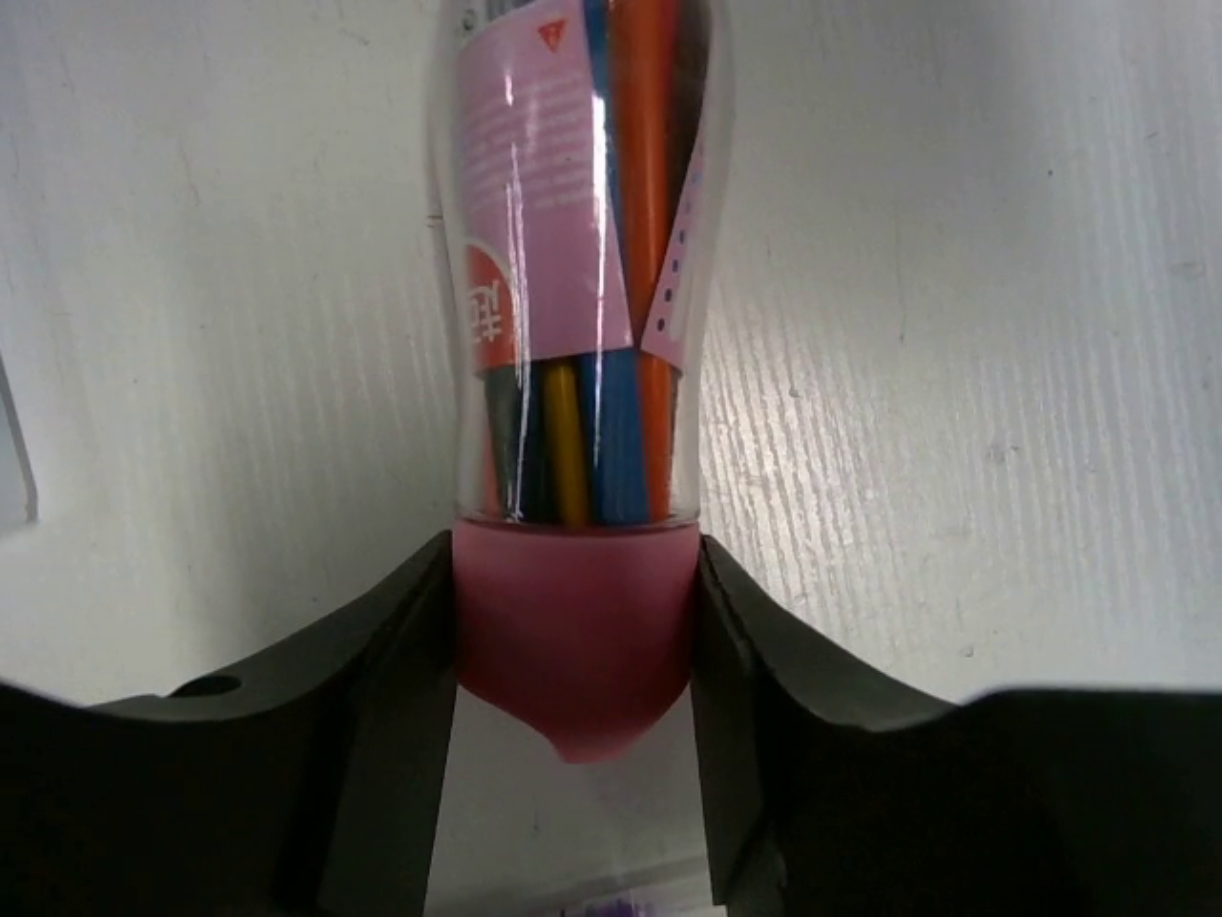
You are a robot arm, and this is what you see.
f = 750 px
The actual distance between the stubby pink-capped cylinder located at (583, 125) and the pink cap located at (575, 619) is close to 3 inches.
